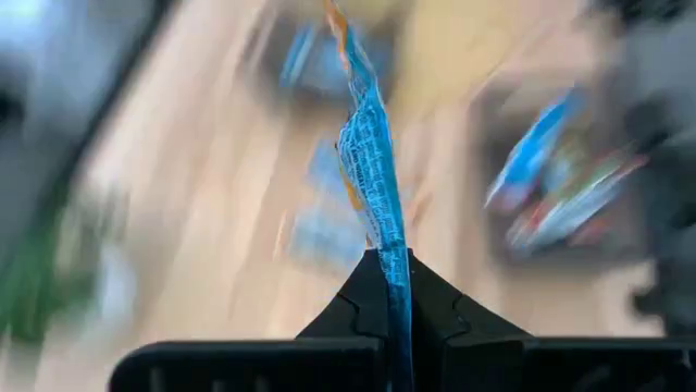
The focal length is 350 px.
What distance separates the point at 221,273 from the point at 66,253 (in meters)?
0.21

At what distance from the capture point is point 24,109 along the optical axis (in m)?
0.56

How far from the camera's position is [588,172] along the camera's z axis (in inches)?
16.49

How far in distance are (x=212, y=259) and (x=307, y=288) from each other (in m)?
0.13

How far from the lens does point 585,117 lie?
1.507ft

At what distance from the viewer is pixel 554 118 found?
45.8cm

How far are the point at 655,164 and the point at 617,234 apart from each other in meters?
0.11

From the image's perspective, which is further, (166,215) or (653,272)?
(166,215)

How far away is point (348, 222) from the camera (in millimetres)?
436

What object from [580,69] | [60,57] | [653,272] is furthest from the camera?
[60,57]

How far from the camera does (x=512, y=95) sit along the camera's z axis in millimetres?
495

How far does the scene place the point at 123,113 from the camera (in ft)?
1.89

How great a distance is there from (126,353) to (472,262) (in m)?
0.40

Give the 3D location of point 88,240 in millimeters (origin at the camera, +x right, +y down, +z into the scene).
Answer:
(-351, 55, 467)

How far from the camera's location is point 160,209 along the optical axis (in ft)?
1.58

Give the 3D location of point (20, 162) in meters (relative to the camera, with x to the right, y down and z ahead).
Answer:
(-0.492, -0.054, 0.518)

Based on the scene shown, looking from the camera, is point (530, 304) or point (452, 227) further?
point (452, 227)

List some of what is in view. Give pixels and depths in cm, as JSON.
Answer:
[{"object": "blue granola bar", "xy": [370, 163], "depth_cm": 9.2}]
